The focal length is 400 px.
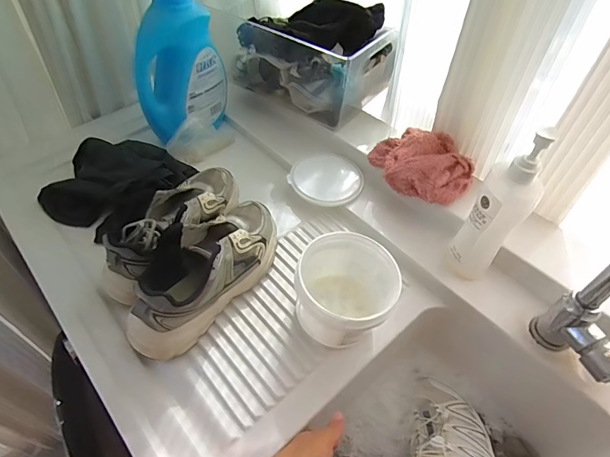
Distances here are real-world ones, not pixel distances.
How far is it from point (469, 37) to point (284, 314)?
0.44 metres

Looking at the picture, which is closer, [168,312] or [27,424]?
[168,312]

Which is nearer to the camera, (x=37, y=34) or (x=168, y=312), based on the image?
(x=168, y=312)

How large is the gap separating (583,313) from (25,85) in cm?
89.7

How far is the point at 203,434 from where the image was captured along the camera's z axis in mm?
439

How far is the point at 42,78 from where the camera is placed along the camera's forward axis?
2.281 feet

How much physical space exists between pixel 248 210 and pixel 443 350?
1.200 ft

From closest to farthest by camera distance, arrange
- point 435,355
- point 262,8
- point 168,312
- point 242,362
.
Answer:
point 168,312 → point 242,362 → point 435,355 → point 262,8

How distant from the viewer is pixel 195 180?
62.7cm

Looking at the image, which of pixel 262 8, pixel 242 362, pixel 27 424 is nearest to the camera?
pixel 242 362

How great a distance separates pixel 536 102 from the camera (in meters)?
0.53

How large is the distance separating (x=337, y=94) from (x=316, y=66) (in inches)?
2.34

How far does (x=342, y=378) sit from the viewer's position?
50.0 centimetres

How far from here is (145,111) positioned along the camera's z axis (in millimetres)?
702

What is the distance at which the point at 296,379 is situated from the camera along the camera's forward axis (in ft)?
1.60

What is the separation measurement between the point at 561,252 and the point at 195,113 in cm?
64.1

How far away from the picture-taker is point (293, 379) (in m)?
0.49

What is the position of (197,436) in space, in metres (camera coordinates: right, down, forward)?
(-0.120, 0.232, 0.438)

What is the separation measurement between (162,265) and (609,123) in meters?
0.56

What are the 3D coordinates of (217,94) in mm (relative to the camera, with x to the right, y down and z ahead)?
(-168, -255, 750)

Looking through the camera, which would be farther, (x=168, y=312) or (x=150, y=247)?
(x=150, y=247)

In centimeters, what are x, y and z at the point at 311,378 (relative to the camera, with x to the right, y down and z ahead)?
(0.8, 18.6, 49.3)

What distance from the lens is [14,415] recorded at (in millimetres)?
1004
